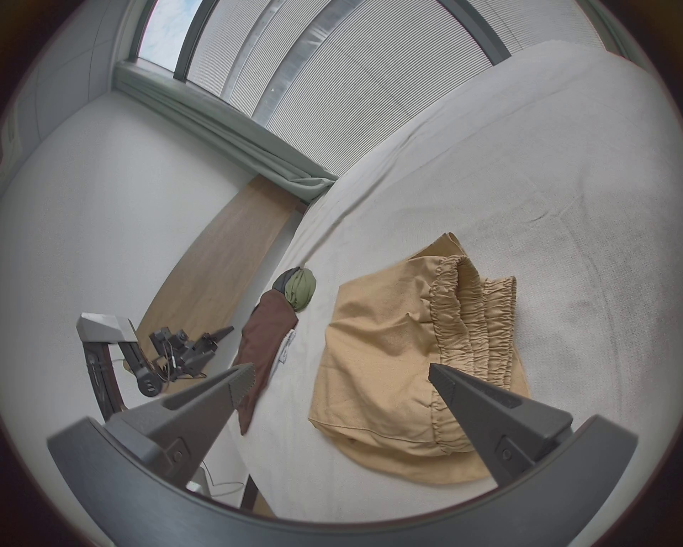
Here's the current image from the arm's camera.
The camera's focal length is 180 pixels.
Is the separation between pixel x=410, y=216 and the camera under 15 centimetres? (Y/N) N
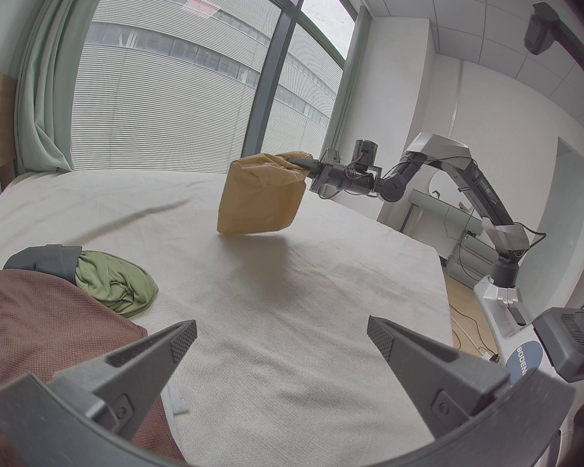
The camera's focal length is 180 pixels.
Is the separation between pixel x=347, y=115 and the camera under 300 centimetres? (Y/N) Y
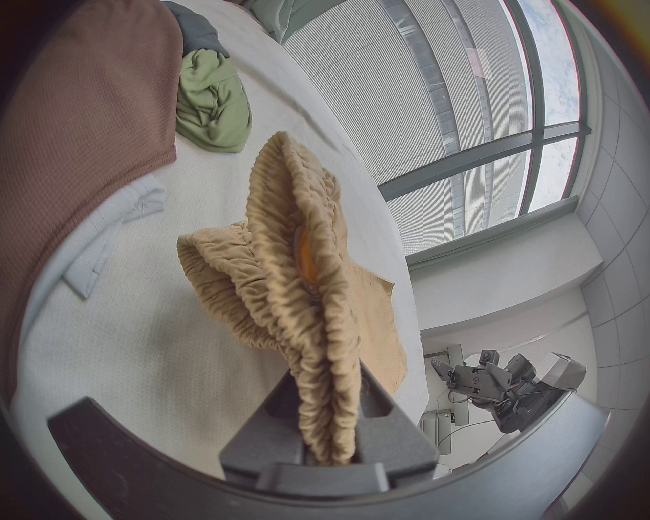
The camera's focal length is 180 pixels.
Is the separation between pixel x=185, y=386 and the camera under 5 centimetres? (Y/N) N
